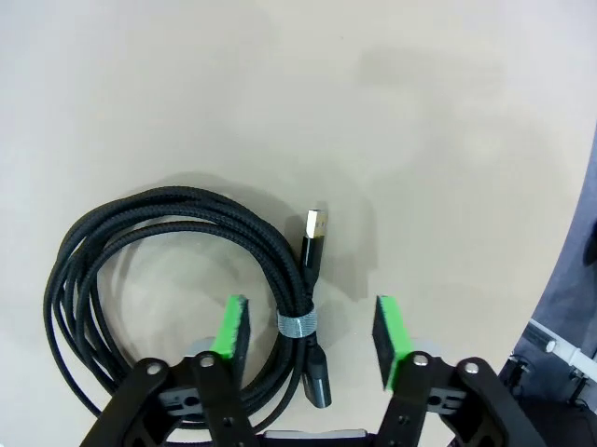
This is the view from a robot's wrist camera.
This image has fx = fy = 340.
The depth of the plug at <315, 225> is 152 mm.
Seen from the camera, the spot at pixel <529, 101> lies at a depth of 162 mm.
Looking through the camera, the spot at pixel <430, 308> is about 177 mm away.
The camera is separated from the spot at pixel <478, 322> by 183 mm.
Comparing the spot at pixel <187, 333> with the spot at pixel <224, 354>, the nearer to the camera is the spot at pixel <224, 354>.
